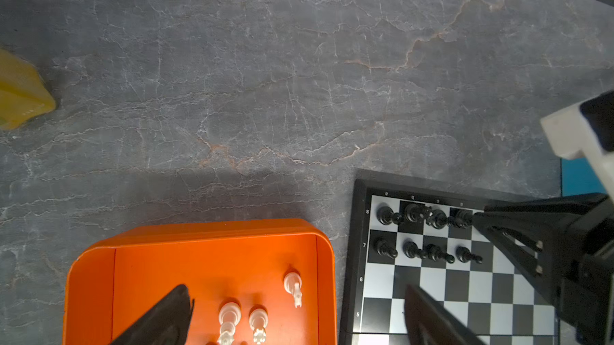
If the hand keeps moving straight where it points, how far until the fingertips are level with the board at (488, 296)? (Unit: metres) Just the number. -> 0.106
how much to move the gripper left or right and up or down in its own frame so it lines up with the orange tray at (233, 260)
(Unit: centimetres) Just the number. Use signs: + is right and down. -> [-6.1, 8.8]
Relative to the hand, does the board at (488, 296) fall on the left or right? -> right
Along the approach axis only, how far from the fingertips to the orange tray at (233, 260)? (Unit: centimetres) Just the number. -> 9.7
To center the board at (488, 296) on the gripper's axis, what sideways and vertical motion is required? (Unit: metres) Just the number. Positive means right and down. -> [0.219, 0.154]
